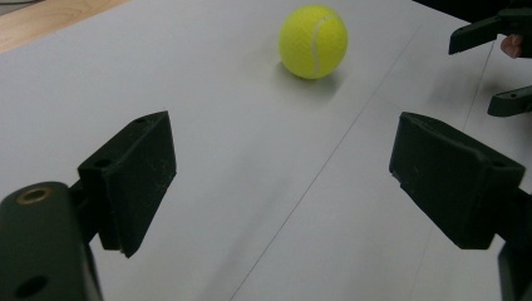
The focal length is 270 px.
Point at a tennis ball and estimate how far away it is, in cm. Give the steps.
Location: (313, 36)
Edges: (279, 42), (346, 42)
Size in pixels = 346 − 279 = 67 px
Actual size ≈ 6.1 cm
Depth = focal length × actual size ÷ size in pixels = 270 × 6.1 ÷ 67 = 24.6 cm
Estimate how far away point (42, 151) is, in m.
0.201
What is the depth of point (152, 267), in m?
0.163
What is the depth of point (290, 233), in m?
0.186
